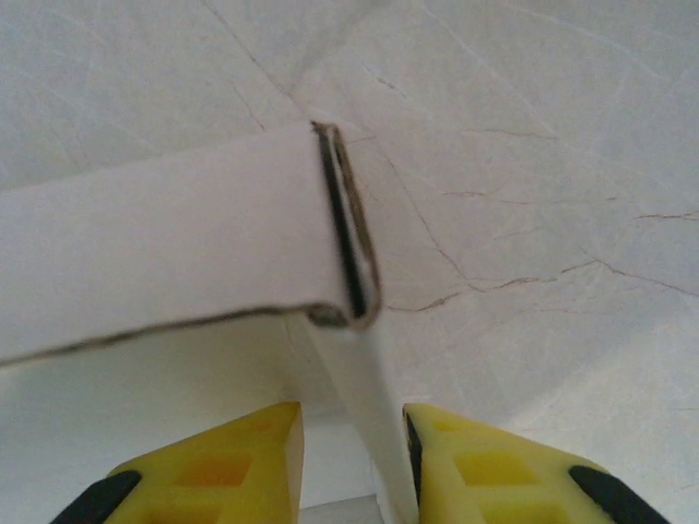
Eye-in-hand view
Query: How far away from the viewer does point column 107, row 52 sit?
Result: 11 cm
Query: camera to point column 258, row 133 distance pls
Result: 11 cm
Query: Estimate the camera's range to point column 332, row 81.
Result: 11 cm
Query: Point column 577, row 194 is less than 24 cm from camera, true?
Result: yes
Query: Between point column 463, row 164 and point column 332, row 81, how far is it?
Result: 4 cm
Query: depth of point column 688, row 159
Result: 11 cm
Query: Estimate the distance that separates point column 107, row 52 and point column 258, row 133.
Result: 4 cm
